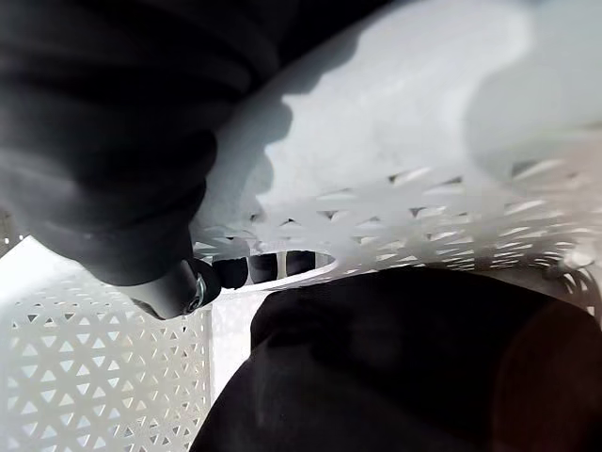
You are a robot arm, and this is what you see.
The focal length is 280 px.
### How much distance separates the camera from point column 229, row 283?
13.6 cm

### What's the range from the camera to point column 385, row 217?
8.5 cm

### If I'm looking through this camera, how far away is point column 401, row 196?
7.3 cm

### How far off is point column 351, row 297 from whoever took this picture?
15.6 cm

### Tell me the distance between point column 401, row 196 and point column 551, row 175.
3.3 cm

### Where along the depth axis is point column 375, row 242, counting from the camera?
10.4 cm

### Depth estimate for point column 551, row 175, please.
6.6 cm

### What's the as-the-crow-flies distance from point column 351, row 297 to point column 212, row 353?
18.2 cm

